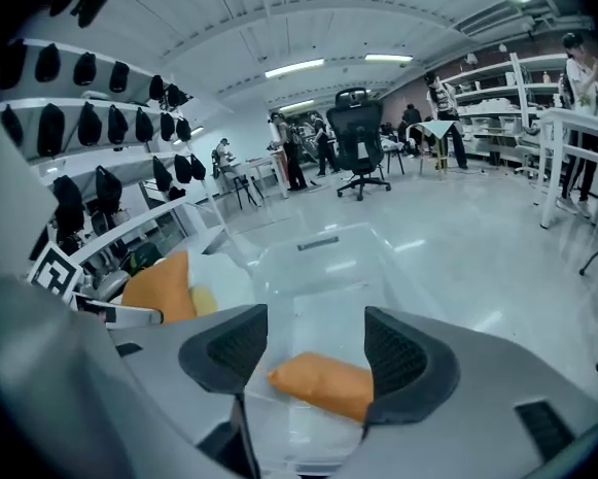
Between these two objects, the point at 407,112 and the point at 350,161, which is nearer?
the point at 350,161

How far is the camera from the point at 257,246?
1.369 metres

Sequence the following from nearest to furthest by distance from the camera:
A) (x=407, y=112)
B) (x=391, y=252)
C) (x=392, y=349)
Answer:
(x=392, y=349) → (x=391, y=252) → (x=407, y=112)

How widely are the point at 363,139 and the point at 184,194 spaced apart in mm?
1867

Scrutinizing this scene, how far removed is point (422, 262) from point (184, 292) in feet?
3.440

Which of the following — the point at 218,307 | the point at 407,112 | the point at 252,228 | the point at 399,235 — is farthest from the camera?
the point at 407,112

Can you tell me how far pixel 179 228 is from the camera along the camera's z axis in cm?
171.5

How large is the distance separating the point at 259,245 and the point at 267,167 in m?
3.917

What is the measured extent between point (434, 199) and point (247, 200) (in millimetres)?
3550

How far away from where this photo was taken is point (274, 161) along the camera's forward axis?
7.725 feet

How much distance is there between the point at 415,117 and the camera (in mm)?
2575

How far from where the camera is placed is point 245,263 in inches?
46.63

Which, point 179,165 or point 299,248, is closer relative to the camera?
point 299,248

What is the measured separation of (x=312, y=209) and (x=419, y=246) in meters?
1.214

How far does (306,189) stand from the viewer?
2.837m

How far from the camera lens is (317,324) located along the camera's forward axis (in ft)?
1.896

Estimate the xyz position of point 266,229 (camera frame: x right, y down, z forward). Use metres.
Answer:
(-0.356, -0.110, 1.668)

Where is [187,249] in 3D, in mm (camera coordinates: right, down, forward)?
(-1087, 108, 1374)

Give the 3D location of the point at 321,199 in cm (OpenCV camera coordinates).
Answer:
(29.6, -53.1, 199.8)

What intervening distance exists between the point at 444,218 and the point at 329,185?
75.24 inches

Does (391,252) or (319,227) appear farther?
(319,227)

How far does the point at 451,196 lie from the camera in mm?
1035

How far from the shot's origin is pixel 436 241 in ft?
2.320
